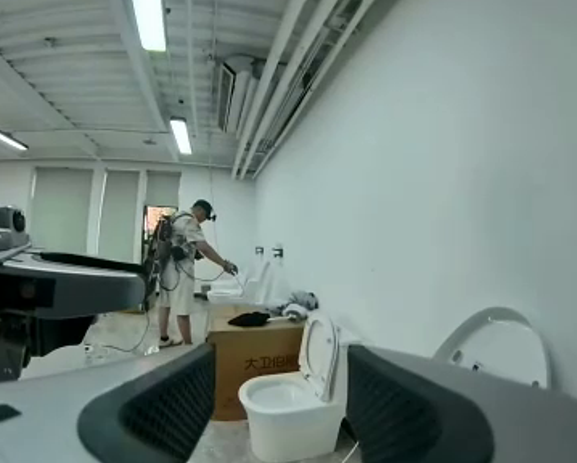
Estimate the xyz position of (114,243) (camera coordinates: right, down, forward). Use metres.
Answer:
(-3.306, 0.245, 4.025)

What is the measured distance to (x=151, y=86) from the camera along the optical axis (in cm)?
219.6

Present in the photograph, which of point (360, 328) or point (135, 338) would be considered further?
point (135, 338)

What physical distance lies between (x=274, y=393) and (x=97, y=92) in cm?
363.4

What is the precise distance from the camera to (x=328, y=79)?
6.218 ft

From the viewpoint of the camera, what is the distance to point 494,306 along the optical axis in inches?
22.40

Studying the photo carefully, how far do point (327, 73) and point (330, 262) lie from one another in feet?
5.395

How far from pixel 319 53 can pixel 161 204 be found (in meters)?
3.866

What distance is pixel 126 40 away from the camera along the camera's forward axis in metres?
1.454

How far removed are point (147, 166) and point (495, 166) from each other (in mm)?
5197

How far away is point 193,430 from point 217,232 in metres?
4.624

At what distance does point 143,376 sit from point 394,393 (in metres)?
0.080

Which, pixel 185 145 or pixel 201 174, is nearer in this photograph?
pixel 185 145

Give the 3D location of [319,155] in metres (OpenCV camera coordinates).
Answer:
(0.265, -0.654, 2.023)

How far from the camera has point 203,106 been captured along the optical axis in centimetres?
285.8

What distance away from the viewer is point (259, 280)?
9.144ft

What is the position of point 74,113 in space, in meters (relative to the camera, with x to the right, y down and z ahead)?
(-3.114, -1.723, 2.611)

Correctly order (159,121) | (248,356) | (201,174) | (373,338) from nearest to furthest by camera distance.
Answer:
(373,338) → (248,356) → (159,121) → (201,174)

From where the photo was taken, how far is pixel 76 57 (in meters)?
1.626

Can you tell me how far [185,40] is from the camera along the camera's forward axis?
1.739m

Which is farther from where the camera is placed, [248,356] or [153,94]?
[153,94]

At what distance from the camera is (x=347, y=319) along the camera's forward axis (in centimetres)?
143.3

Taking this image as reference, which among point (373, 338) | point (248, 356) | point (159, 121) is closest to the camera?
point (373, 338)
